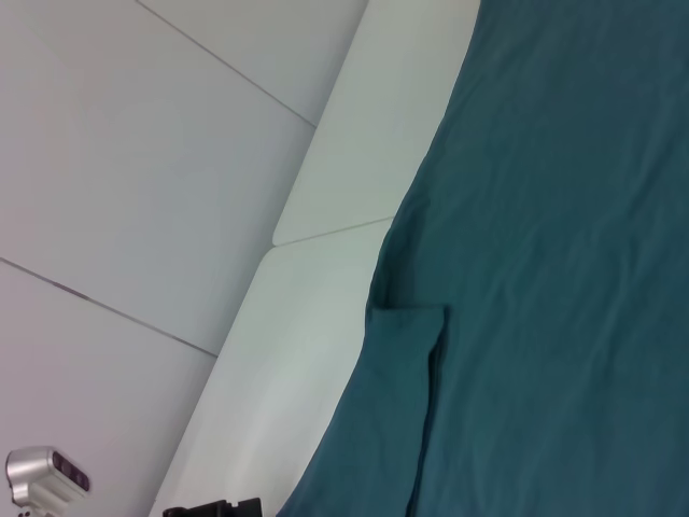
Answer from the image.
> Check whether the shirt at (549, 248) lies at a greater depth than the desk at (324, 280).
No.
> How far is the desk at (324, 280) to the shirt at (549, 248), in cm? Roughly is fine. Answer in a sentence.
Going straight from the desk at (324, 280) to the shirt at (549, 248) covers 31 centimeters.
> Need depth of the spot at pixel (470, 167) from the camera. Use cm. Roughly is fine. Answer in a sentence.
The estimated depth of the spot at pixel (470, 167) from the camera is 60 centimeters.
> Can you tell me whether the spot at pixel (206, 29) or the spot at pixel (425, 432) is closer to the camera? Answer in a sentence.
Between the spot at pixel (206, 29) and the spot at pixel (425, 432), the one closer to the camera is the spot at pixel (425, 432).
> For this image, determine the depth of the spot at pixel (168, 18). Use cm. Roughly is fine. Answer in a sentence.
Measured from the camera, the spot at pixel (168, 18) is 90 centimeters away.
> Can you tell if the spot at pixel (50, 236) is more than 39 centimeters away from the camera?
Yes.
